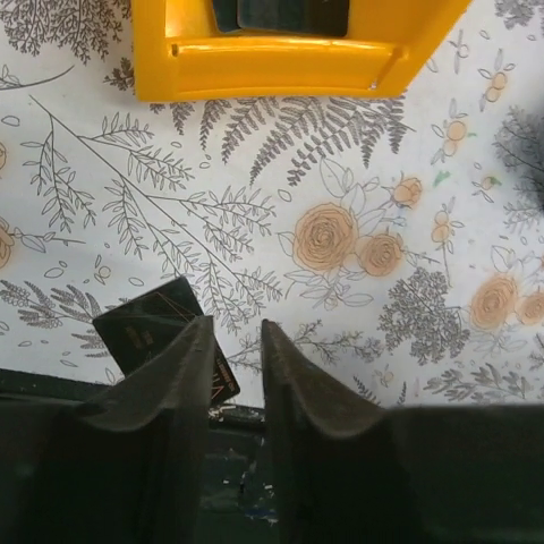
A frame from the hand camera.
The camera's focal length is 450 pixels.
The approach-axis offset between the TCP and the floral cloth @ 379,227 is eleven centimetres.
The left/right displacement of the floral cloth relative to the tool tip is eight centimetres right.
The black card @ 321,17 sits fifteen centimetres from the gripper's fingertips.
